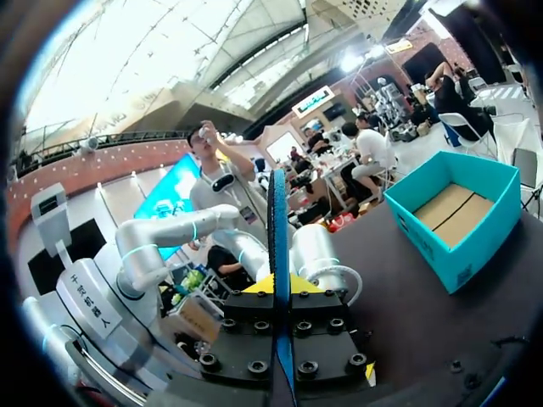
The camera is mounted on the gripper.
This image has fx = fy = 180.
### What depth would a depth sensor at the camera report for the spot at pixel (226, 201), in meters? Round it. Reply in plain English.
Maybe 1.0 m.

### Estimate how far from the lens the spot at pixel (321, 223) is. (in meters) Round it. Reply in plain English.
Estimated at 2.0 m.

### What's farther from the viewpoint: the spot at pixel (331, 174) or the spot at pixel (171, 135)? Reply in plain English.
The spot at pixel (171, 135) is the farther one.

